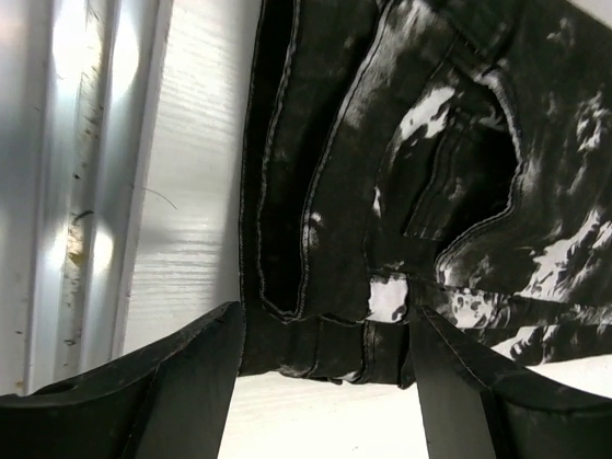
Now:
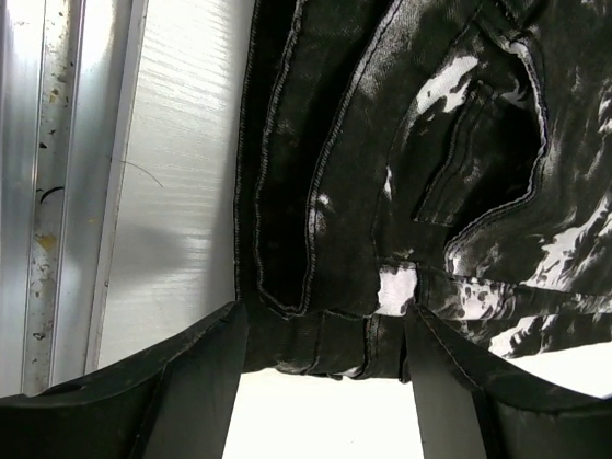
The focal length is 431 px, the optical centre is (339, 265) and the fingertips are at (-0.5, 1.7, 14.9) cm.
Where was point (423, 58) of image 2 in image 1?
[402, 92]
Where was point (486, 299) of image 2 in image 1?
[479, 309]
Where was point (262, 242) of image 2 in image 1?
[263, 256]
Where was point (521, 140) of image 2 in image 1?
[501, 160]
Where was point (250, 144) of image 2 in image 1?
[251, 170]
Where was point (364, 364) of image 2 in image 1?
[361, 369]
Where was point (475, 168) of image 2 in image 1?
[458, 186]
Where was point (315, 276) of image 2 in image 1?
[308, 284]
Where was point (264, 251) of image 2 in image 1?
[265, 263]
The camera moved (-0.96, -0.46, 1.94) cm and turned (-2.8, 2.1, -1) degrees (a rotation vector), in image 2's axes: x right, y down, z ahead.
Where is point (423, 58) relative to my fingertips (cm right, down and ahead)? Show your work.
In image 1: (402, 92)
Lens distortion: small
With the camera's turn undone = (402, 92) rotated by (2.8, -2.1, 1) degrees = (390, 69)
Parallax in x = 390 - 423 = -33 px
Pixels from centre = 390 - 339 = 51 px
Depth = (focal length * move right - pixels from centre * move ahead) / parallax = (431 * (-0.96) - 51 * 1.94) / (-33) = (-413.76 - 98.94) / (-33) = -512.7 / (-33) = 15.5 cm
Right of the camera = (x - centre x) * depth / focal length = (423 - 339) * 15.5 / 431 = 3.0 cm
Down from the camera = (y - centre y) * depth / focal length = (58 - 265) * 15.5 / 431 = -7.4 cm
Offset = (right, down, depth) - fingertips = (3.0, -7.4, 15.5) - (-0.5, 1.7, 14.9) = (3.5, -9.1, 0.6) cm
Between the fingers? no
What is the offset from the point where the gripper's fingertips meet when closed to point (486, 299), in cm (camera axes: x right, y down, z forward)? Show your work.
In image 1: (479, 309)
Lens distortion: small
With the camera's turn undone = (479, 309) rotated by (2.8, -2.1, 1) degrees = (461, 290)
Parallax in x = 461 - 486 = -25 px
Pixels from centre = 461 - 339 = 122 px
Depth = (focal length * move right - pixels from centre * move ahead) / parallax = (431 * (-0.96) - 122 * 1.94) / (-25) = (-413.76 - 236.68) / (-25) = -650.44 / (-25) = 26.0 cm
Right of the camera = (x - centre x) * depth / focal length = (486 - 339) * 26.0 / 431 = 8.9 cm
Down from the camera = (y - centre y) * depth / focal length = (299 - 265) * 26.0 / 431 = 2.1 cm
Offset = (right, down, depth) - fingertips = (8.9, 2.1, 26.0) - (-0.5, 1.7, 14.9) = (9.4, 0.4, 11.1) cm
Between the fingers? no
